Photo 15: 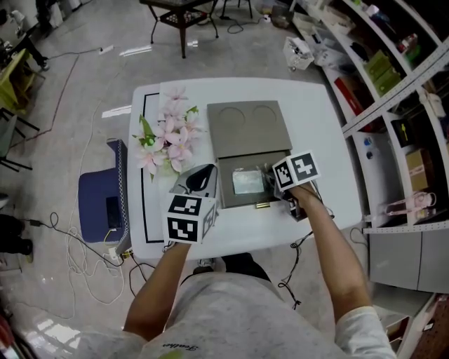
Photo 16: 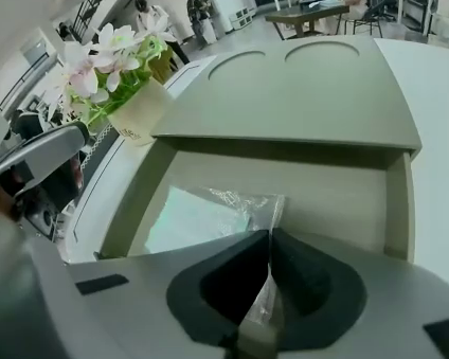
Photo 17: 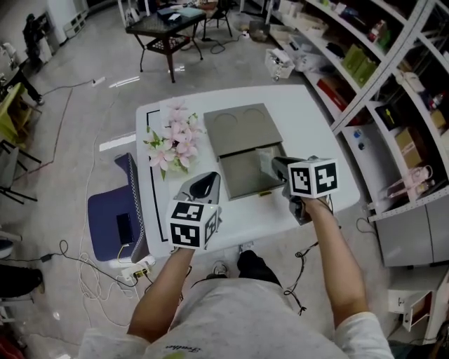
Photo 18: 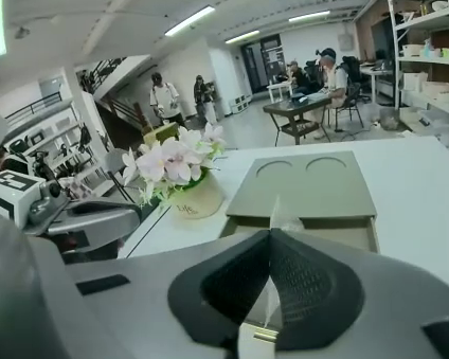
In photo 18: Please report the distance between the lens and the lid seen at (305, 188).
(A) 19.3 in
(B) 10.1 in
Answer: (B)
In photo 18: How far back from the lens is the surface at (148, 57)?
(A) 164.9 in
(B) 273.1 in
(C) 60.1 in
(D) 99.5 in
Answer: (A)
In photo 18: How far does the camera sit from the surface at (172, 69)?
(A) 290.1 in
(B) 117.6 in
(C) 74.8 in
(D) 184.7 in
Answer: (D)
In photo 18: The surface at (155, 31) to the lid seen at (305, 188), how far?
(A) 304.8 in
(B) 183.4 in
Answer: (B)
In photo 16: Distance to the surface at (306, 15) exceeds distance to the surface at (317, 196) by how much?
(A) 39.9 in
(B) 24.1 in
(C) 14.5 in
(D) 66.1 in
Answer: (B)
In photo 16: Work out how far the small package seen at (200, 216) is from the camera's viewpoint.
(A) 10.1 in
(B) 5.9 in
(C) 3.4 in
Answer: (B)
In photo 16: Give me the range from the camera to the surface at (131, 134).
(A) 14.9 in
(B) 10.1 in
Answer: (B)
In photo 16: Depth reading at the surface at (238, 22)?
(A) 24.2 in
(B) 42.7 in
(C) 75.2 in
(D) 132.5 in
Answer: (D)
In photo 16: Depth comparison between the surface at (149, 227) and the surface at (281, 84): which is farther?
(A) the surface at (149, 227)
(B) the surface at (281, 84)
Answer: (A)
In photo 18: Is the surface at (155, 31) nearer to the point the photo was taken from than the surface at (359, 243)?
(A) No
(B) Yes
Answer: (A)
